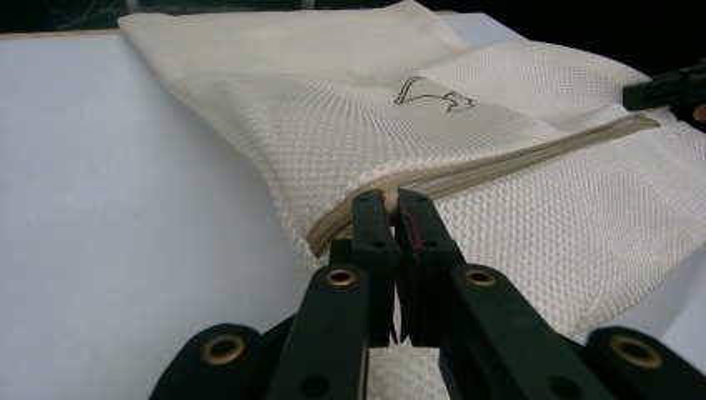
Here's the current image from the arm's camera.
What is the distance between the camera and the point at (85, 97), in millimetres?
273 mm.
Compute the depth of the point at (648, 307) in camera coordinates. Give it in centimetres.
25.1 cm.
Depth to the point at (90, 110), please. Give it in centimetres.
26.5 cm.
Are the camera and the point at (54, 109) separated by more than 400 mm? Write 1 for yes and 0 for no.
0
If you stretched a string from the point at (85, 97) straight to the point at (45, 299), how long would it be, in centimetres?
17.0 cm.
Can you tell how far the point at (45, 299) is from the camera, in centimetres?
17.4 cm.
